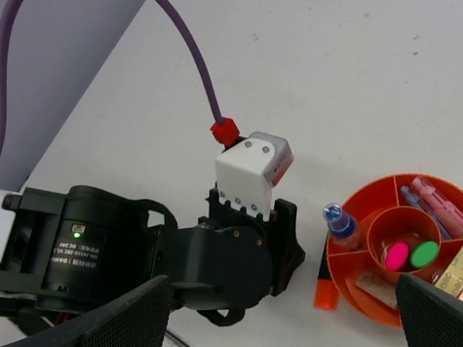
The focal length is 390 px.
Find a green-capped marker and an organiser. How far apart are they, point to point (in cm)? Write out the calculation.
Green-capped marker: at (423, 254), depth ≈ 31.6 cm
Organiser: at (400, 215), depth ≈ 35.0 cm
Offset across the image ≈ 3.4 cm
Depth offset = 35.0 − 31.6 = 3.4 cm
Straight-line distance = √(offset across the image² + depth offset²) = √(3.4² + 3.4²) = 4.8 cm
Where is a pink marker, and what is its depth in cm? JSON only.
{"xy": [451, 217], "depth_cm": 36.1}
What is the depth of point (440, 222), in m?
0.373
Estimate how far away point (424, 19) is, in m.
0.537
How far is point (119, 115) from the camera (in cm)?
68.1
